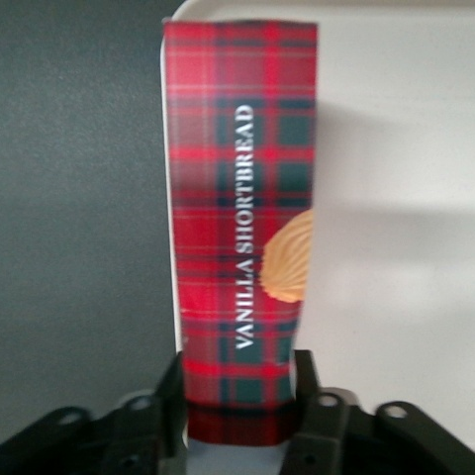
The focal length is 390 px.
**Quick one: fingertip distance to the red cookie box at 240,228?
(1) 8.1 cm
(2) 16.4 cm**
(1) 8.1 cm

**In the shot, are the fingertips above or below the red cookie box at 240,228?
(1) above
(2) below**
(2) below

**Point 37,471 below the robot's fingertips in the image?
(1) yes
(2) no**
(1) yes

